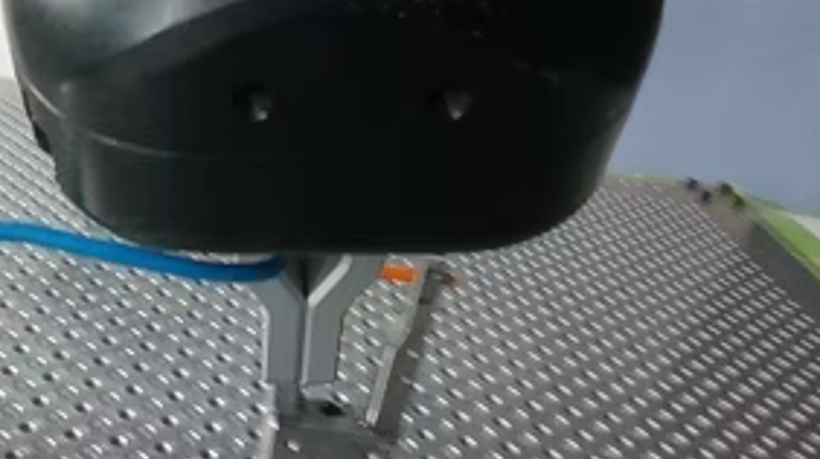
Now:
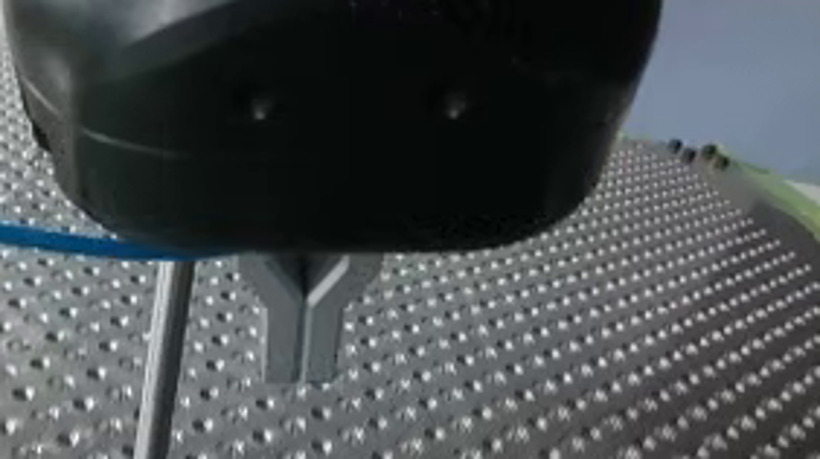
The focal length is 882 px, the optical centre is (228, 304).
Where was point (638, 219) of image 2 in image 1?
[646, 265]
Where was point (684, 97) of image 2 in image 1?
[684, 105]
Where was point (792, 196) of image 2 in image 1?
[789, 220]
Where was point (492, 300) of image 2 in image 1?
[520, 378]
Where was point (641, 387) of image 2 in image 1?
out of view
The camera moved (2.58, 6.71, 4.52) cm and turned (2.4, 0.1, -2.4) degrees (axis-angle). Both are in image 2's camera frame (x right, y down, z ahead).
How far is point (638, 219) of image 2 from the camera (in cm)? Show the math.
In image 1: (646, 265)
Lens distortion: small
Corrected for the turn = (646, 265) rotated by (-2.4, -0.1, 2.4) degrees = (644, 319)
Parallax in y = 319 - 219 = 100 px
Pixels from centre = 319 - 304 = 15 px
Depth = (focal length * move down - pixels from centre * move ahead) / parallax = (882 * 6.71 - 15 * 4.52) / 100 = (5918.22 - 67.8) / 100 = 5850.42 / 100 = 58.5 cm
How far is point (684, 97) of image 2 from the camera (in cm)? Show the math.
In image 1: (684, 105)
Lens distortion: small
Corrected for the turn = (684, 105) rotated by (-2.4, -0.1, 2.4) degrees = (685, 163)
Parallax in y = 163 - 97 = 66 px
Pixels from centre = 163 - 304 = -141 px
Depth = (focal length * move down - pixels from centre * move ahead) / parallax = (882 * 6.71 - (-141) * 4.52) / 66 = (5918.22 - (-637.32)) / 66 = 6555.54 / 66 = 99.3 cm
